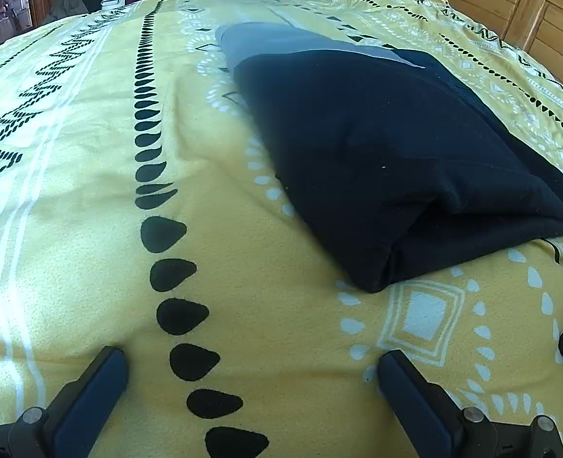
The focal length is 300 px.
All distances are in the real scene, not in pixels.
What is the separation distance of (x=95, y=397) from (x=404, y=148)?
0.17 metres

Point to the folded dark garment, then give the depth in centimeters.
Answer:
(393,157), 14.3 centimeters

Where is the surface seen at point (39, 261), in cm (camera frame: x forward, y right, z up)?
(10.5, -10.8, -1.0)

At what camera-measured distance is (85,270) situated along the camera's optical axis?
10.6 cm

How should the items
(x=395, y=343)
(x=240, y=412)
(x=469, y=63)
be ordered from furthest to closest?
1. (x=469, y=63)
2. (x=395, y=343)
3. (x=240, y=412)

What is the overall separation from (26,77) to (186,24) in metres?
0.28

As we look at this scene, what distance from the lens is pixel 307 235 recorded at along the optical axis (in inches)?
5.18

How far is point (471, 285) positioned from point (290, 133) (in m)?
0.12

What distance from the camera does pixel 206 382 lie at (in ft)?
0.28

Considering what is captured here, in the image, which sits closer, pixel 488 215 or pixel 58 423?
pixel 58 423

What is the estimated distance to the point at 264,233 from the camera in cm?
12.9

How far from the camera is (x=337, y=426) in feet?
0.27

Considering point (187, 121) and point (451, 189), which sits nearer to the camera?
point (451, 189)

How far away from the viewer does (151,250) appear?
4.59 inches

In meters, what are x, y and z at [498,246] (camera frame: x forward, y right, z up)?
(0.142, 0.125, -0.005)

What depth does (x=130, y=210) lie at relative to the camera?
130mm

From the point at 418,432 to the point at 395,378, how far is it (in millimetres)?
21

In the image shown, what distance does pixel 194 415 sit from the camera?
3.12 inches
